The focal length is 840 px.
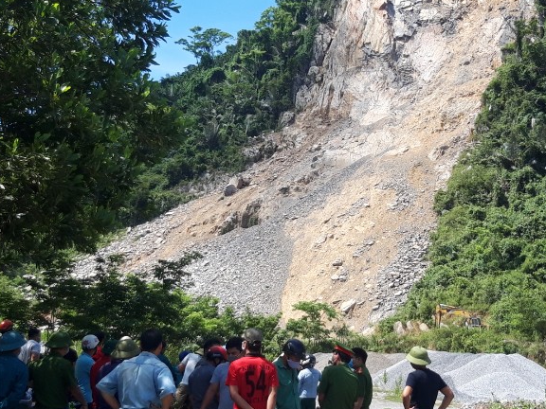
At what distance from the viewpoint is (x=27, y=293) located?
1269 cm

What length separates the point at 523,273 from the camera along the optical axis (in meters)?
34.3

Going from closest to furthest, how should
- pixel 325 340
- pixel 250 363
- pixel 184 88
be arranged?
pixel 250 363
pixel 325 340
pixel 184 88

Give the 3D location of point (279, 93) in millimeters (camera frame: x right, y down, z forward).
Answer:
(512, -8333, 62972)

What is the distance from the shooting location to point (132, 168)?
8266 millimetres

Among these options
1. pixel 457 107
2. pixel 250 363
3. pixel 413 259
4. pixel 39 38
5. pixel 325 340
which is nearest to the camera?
pixel 250 363

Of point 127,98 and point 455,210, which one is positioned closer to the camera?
point 127,98

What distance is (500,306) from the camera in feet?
101

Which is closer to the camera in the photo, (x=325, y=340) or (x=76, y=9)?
(x=76, y=9)

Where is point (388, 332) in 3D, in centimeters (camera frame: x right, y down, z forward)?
(456, 508, 3266)

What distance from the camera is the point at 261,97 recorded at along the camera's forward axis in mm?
63540

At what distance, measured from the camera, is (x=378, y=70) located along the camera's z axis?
58.0m

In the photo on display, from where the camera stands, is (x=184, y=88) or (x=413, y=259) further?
(x=184, y=88)

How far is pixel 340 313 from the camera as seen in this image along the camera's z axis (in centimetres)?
3810

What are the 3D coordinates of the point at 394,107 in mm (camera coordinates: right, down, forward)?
(8184, -6511, 55713)

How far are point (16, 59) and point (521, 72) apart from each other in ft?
138

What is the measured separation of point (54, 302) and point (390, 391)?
39.9 ft

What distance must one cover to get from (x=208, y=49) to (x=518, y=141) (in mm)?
38103

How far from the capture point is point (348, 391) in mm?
7070

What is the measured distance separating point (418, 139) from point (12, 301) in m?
41.0

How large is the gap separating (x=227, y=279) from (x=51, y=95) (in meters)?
37.0

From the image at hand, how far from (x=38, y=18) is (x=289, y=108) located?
54.9 m

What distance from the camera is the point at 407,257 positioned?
135ft
